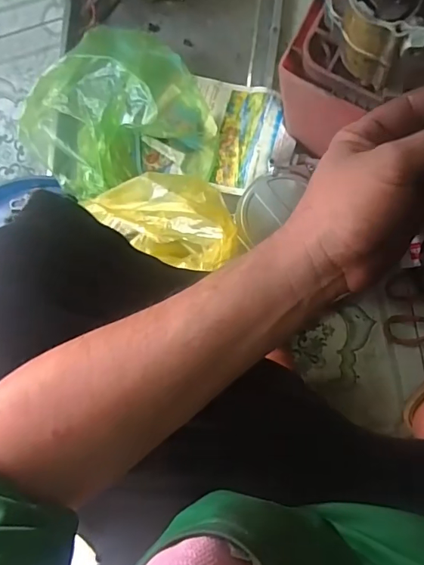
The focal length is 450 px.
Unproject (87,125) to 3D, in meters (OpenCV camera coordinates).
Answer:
(-0.181, -0.231, 0.687)

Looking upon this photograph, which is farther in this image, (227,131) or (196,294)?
(227,131)

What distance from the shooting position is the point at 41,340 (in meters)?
0.330

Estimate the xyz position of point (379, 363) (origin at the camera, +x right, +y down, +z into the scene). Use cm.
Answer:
(26.0, 12.5, 67.4)

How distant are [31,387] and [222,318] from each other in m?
0.111

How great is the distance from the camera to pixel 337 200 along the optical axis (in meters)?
0.241

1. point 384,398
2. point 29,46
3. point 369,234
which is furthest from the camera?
point 29,46

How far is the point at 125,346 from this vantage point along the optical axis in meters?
0.260

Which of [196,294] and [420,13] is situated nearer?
[196,294]

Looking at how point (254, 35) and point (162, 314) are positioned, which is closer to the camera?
point (162, 314)

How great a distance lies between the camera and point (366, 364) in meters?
0.678

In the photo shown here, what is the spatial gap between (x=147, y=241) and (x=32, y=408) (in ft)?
1.352

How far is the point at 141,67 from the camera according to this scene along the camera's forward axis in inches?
28.58

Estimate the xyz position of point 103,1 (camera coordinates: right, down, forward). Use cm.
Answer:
(-16.9, -44.1, 73.4)

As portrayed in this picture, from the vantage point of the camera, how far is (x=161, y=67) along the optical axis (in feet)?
2.401

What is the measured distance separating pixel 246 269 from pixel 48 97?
54.4 centimetres

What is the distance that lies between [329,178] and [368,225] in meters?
0.035

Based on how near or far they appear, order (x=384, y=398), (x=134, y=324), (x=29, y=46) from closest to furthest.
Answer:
1. (x=134, y=324)
2. (x=384, y=398)
3. (x=29, y=46)

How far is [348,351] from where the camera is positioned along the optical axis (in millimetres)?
683

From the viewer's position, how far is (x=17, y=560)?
217 mm

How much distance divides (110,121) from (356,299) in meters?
0.469

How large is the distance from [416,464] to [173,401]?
0.209m

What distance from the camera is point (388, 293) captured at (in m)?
0.665
